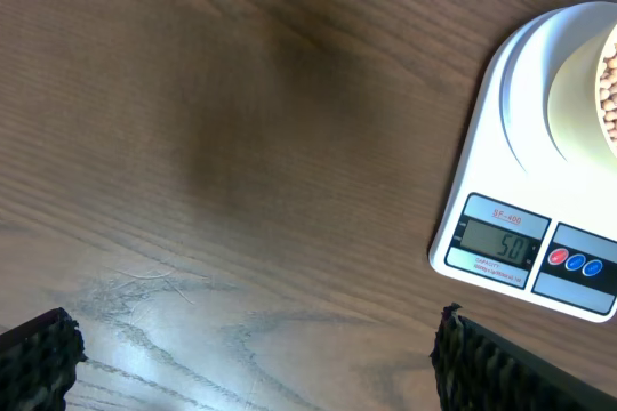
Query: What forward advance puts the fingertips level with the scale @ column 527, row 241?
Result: Approximately 6.2in.
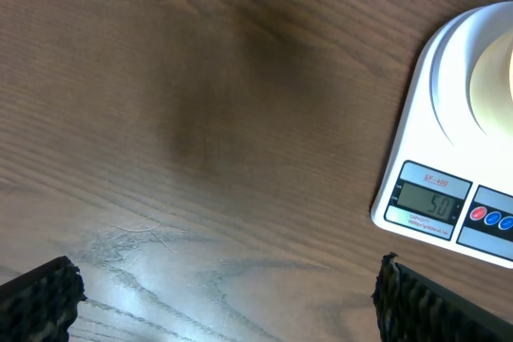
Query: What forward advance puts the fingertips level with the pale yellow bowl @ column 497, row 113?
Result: Approximately 6.1in.
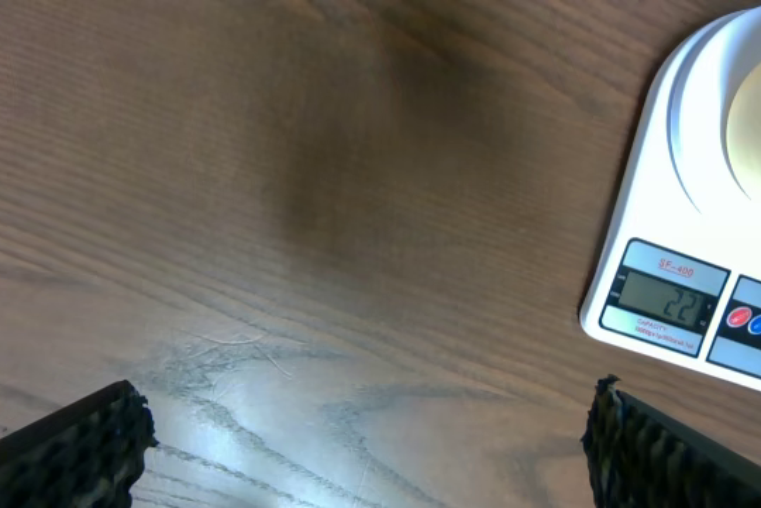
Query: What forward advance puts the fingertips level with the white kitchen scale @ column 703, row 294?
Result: Approximately 6.2in.
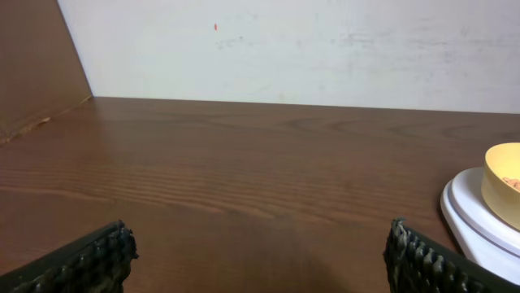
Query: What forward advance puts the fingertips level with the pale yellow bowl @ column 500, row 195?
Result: Approximately 5.5in.
